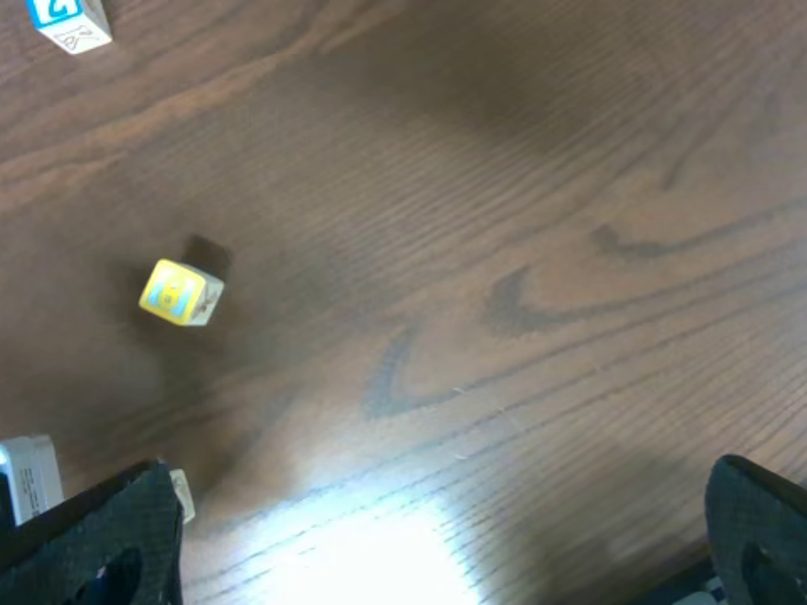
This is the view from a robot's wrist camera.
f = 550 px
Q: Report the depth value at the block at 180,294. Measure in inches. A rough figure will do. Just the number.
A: 12
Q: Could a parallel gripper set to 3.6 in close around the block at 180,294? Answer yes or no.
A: yes
